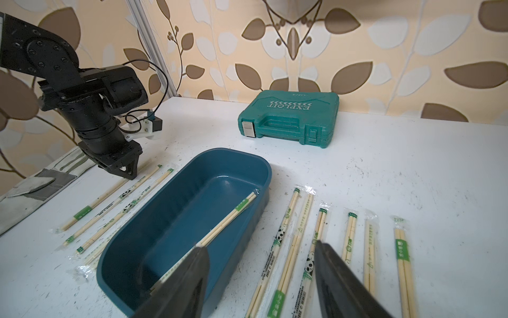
As seen in the photo, from the gripper the smooth plastic tray @ <223, 173> is off to the left.
to line up with the gripper, the green tool case @ <297, 116> should go in the frame to the left.
Toward the smooth plastic tray @ <223, 173>, the green tool case @ <297, 116> must move in the image in this vertical direction: down.
